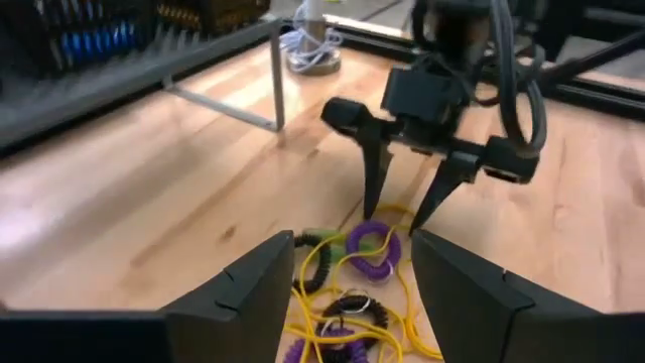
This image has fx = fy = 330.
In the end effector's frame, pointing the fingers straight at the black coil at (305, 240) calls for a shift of 1.1 in left and 3.2 in down.
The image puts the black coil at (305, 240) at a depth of 10.8 in.
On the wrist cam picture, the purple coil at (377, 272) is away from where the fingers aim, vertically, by 3.9 in down.
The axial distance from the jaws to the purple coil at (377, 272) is 4.8 in.
